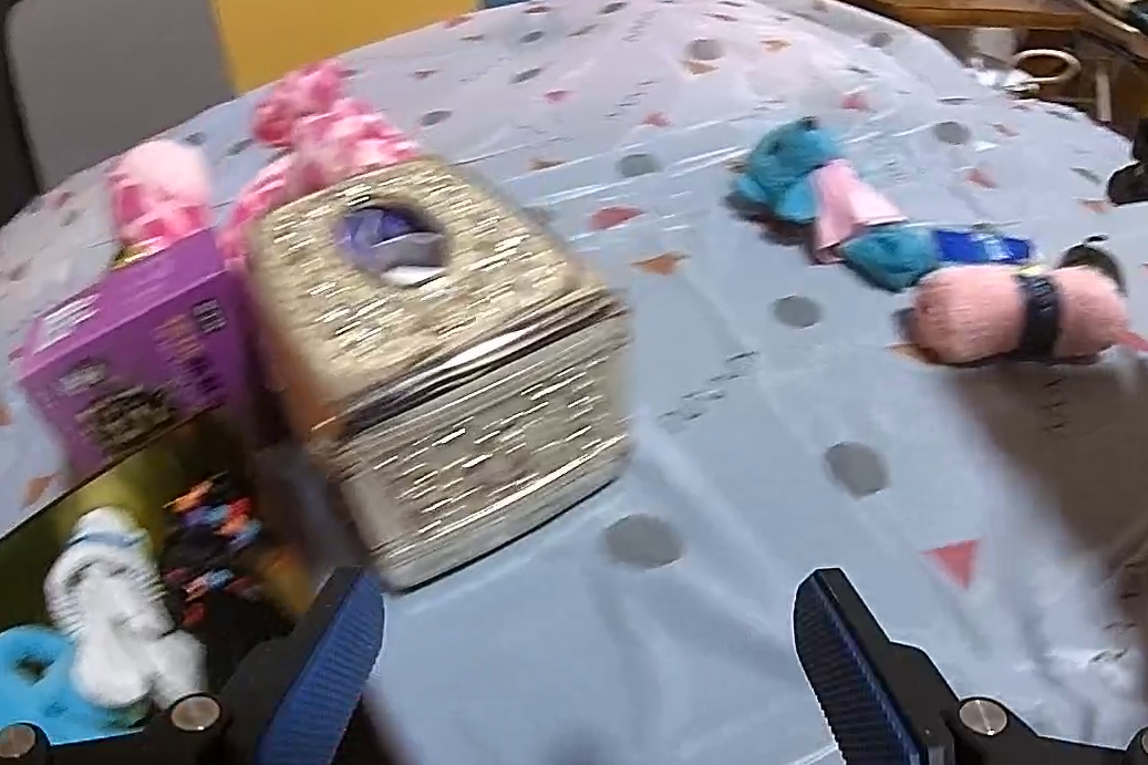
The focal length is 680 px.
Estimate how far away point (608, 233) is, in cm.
42.9
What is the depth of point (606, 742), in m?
0.202
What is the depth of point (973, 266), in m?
0.313
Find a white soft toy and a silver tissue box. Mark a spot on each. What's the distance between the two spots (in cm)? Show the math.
White soft toy: at (110, 616), depth: about 20.2 cm
Silver tissue box: at (441, 361), depth: about 20.3 cm
Offset across the image: about 16.6 cm
Depth offset = 20.3 - 20.2 = 0.1 cm
Straight-line distance = sqrt(offset across the image^2 + depth offset^2) = sqrt(16.6^2 + 0.1^2) = 16.6 cm
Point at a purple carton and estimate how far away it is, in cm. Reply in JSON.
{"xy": [143, 355], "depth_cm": 25.6}
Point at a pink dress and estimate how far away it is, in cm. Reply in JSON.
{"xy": [824, 199], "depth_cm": 38.5}
